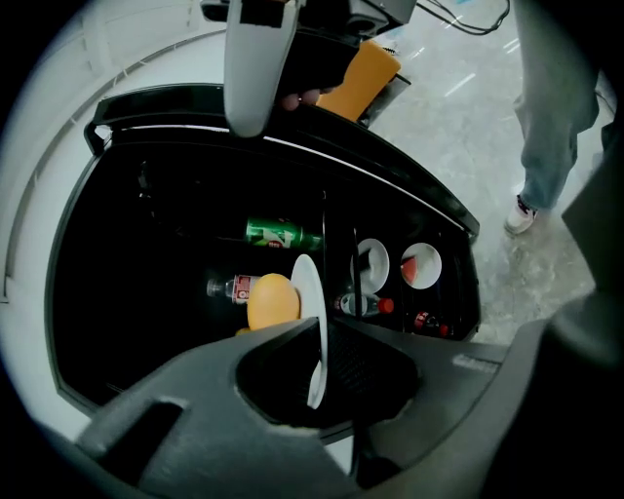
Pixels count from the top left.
Query: Does the camera see the spot at x=386, y=126 at a greater distance than the spot at x=413, y=268?
Result: Yep
Query: How big is the depth gap between the spot at x=257, y=243 and the spot at x=378, y=177? Give it in centimeters. No need to be exact. Just the number.
Result: 6
Query: What's the spatial distance between the spot at x=413, y=268 and the spot at x=378, y=177? Give it in centimeters. No need to be exact. Just the number.
Result: 37
Query: If I drew a straight line from the spot at x=408, y=158 to the spot at x=433, y=154, how long would it be? Give it in centimeters. No need to be exact. Just the number.
Result: 74
